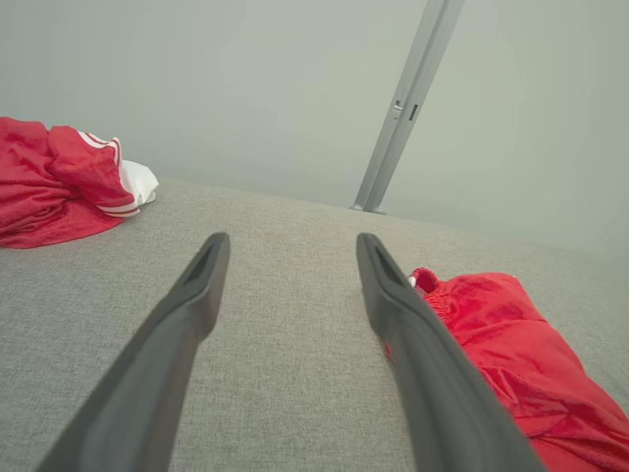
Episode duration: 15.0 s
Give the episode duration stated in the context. 15.0 s
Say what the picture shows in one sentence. Two dark gripper fingers reach over a grey fabric surface with a crumpled red cloth item on each side and a pale wall or panel with a metal post behind.
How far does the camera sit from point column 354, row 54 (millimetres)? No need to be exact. 630 mm.
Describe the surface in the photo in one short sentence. It is a flat surface covered in grey woven fabric.
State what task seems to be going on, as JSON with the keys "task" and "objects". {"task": "handling crumpled cloth items, possibly to pick up or fold them", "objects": ["red cloth item with white trim on the left", "red cloth item on the right"]}
